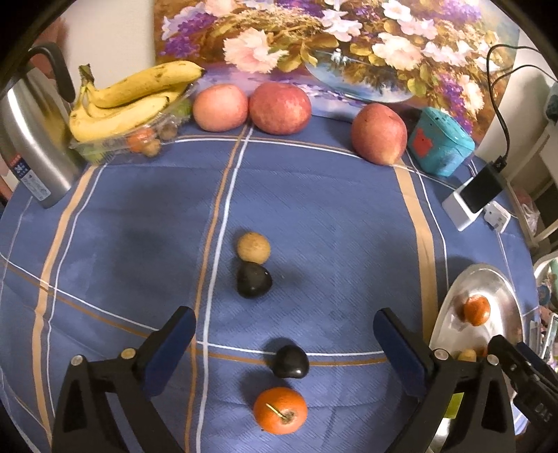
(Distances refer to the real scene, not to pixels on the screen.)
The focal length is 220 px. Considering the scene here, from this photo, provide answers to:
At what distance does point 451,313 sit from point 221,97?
35.5 cm

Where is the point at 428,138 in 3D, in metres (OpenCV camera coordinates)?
(0.208, -0.152, 0.225)

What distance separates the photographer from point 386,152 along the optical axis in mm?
214

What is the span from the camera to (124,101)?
0.17 meters

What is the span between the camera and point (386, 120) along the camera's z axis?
0.20 meters

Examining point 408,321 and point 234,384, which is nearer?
point 234,384

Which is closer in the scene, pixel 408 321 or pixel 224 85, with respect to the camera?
pixel 408 321

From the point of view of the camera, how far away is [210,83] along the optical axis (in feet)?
0.77

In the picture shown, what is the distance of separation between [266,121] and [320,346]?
241 millimetres

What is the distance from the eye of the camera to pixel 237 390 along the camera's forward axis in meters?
0.13

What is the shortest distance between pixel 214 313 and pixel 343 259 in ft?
0.38

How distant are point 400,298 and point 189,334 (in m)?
0.17

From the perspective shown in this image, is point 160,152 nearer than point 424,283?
No

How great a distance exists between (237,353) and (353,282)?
11.0 cm

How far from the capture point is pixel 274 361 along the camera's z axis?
13.3cm

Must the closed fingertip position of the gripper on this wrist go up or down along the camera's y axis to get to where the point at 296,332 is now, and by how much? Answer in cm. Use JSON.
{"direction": "down", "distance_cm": 3.2}

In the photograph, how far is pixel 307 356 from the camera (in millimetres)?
147

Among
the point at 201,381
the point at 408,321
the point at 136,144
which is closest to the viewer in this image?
the point at 201,381

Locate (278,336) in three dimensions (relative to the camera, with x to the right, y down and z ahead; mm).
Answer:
(-3, 69, 152)

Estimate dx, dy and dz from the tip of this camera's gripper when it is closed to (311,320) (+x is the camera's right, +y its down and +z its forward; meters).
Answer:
(0.023, 0.024, 0.028)

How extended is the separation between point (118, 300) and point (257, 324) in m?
0.13

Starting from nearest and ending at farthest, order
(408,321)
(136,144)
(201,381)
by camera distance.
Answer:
(201,381)
(408,321)
(136,144)

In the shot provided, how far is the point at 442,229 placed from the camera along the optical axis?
20.8 centimetres

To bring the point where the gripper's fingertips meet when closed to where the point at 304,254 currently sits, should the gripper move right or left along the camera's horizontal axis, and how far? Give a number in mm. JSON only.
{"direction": "right", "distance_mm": 19}

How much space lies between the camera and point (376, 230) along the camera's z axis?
19.6 centimetres

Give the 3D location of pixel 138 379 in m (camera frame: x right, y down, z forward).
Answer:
(-0.051, 0.048, 0.052)

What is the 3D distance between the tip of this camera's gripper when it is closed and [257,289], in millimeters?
27
